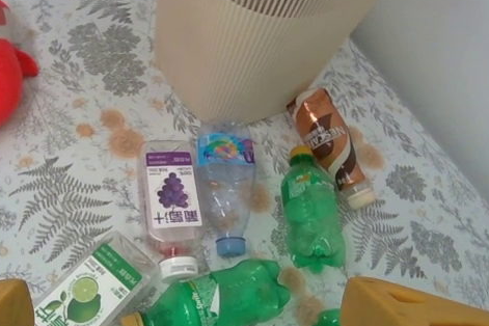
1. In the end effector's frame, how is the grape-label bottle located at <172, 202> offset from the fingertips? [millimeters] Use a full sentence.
In the end effector's own frame, reaching the grape-label bottle located at <172, 202> takes a move of 13 mm to the left, 172 mm down and 298 mm forward.
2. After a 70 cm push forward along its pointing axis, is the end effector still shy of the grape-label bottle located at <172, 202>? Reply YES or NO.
NO
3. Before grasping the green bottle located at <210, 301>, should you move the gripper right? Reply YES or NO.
YES
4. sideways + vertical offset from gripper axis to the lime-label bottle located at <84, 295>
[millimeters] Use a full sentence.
The sideways and vertical offset from the gripper's axis to the lime-label bottle located at <84, 295> is 91 mm to the left and 210 mm down.
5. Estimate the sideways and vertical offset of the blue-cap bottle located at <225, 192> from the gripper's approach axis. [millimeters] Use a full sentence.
To center the blue-cap bottle located at <225, 192> on the tool axis, the gripper moves 45 mm to the right and 174 mm down.
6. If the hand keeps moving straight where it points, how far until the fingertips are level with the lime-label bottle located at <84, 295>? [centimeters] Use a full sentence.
Only counting the approach direction, the lime-label bottle located at <84, 295> is forward of the fingertip plane by 20.4 cm.
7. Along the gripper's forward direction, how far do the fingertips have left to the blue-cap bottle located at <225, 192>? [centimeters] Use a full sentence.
The along-axis distance from the fingertips to the blue-cap bottle located at <225, 192> works out to 32.1 cm.
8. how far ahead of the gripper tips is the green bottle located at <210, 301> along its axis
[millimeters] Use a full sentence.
The axial distance from the jaws to the green bottle located at <210, 301> is 200 mm.
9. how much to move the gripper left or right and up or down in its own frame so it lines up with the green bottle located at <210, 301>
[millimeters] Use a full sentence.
To line the gripper up with the green bottle located at <210, 301> in its own frame, it should move 22 mm to the right and 213 mm down.
